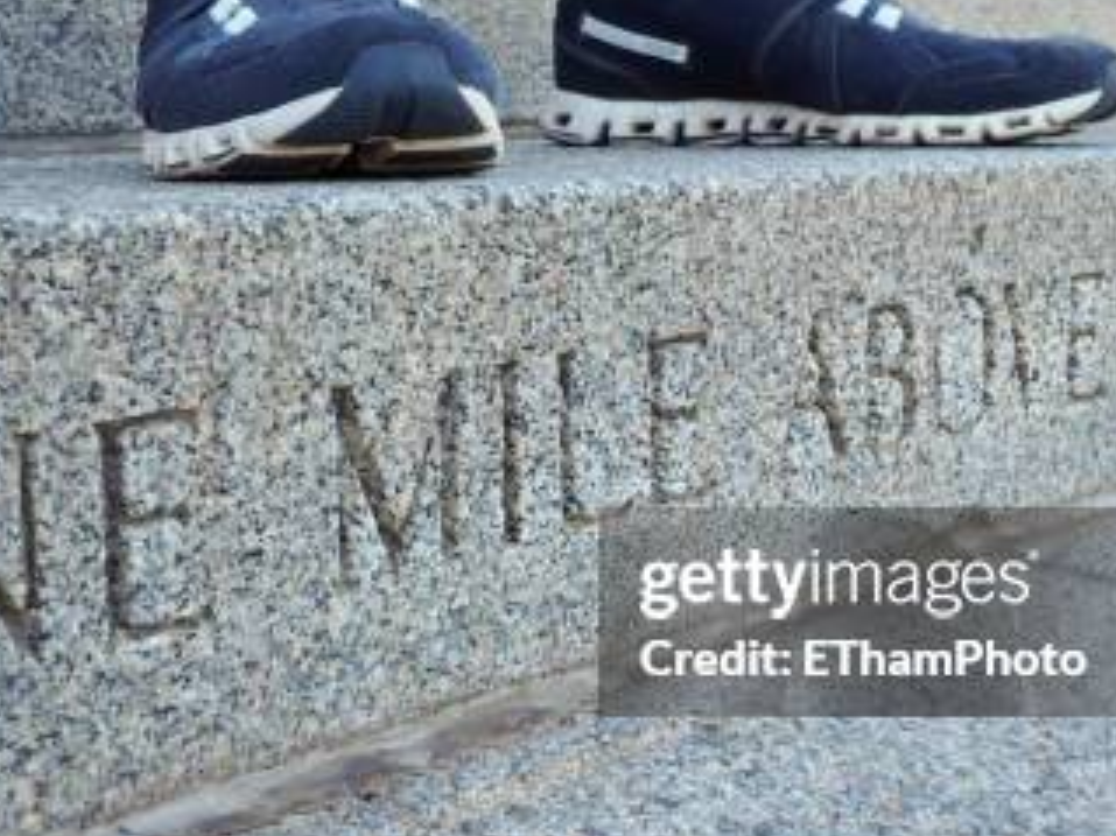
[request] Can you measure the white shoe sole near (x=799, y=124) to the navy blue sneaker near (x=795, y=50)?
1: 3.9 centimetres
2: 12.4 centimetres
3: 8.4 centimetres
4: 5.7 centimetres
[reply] 1
